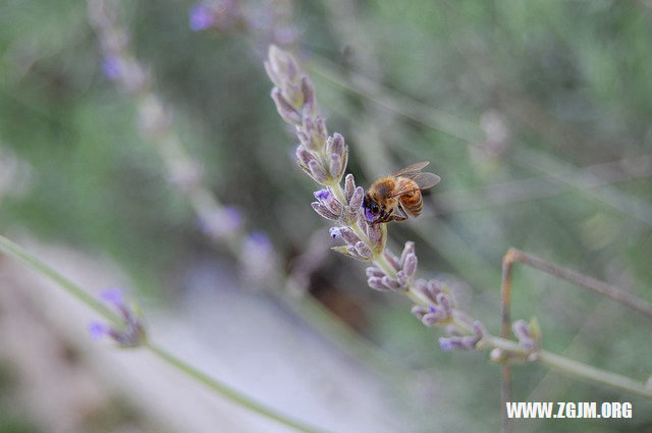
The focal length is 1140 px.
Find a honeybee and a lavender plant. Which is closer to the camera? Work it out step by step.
Honeybee: pixel (398, 195), depth ≈ 19.4 cm
Lavender plant: pixel (350, 211), depth ≈ 17.1 cm
Comparison: 17.1 < 19.4
Answer: lavender plant
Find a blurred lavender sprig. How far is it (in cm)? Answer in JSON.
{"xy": [125, 324], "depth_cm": 20.7}
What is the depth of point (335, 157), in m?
0.169
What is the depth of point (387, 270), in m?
0.180
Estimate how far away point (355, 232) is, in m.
0.173
